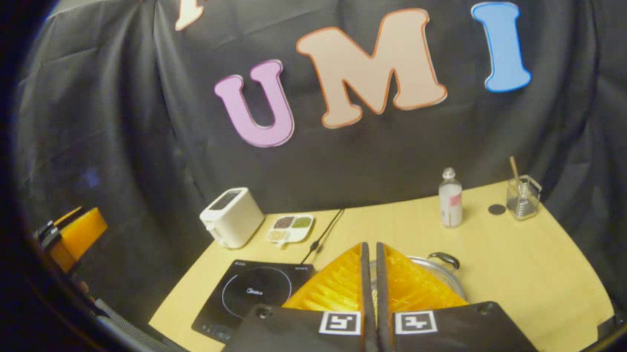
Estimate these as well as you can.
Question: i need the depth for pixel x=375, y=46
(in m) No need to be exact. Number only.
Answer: 0.53

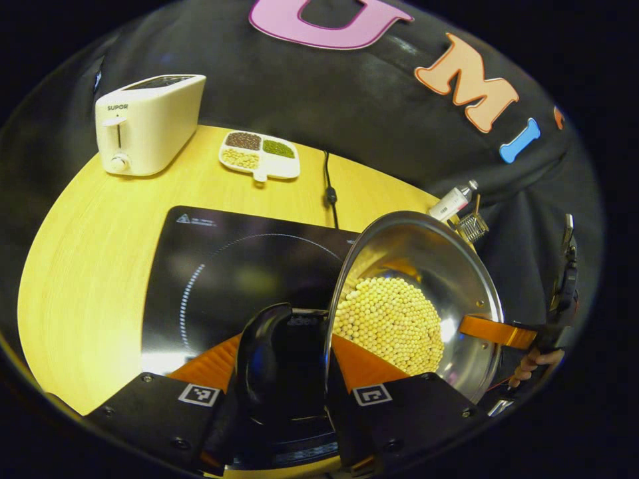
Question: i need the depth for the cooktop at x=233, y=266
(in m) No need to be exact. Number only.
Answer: 0.19

